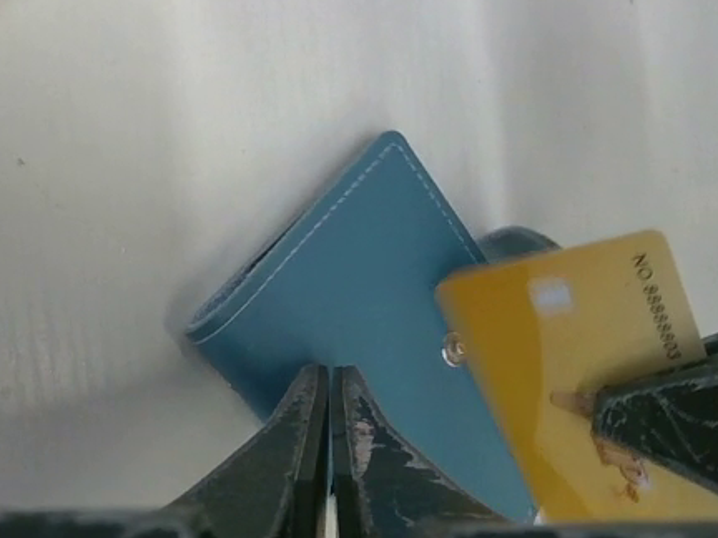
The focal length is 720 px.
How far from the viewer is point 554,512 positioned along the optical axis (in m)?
0.185

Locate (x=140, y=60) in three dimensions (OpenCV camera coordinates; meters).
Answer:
(-0.046, -0.043, 0.149)

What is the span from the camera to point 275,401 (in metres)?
0.151

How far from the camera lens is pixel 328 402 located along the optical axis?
12.4cm

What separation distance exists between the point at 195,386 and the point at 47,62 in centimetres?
7.0

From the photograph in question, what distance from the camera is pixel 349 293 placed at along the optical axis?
16.6 centimetres

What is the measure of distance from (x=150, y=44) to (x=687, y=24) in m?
0.241

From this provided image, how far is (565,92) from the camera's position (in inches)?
9.59

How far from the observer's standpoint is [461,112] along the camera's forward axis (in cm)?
21.0

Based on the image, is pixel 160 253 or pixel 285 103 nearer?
pixel 160 253

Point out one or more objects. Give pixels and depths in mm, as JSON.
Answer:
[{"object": "card holder", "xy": [354, 281], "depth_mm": 168}, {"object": "gold credit card", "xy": [580, 376], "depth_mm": 166}]

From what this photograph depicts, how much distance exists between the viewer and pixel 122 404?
5.47 inches

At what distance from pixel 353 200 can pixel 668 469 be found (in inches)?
3.64

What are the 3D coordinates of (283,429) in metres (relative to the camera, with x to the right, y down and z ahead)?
(-0.011, 0.024, 0.105)

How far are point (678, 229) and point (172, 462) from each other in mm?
219

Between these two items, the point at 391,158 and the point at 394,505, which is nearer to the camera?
the point at 394,505

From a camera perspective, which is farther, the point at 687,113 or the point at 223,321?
the point at 687,113

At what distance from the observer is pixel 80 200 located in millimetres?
138
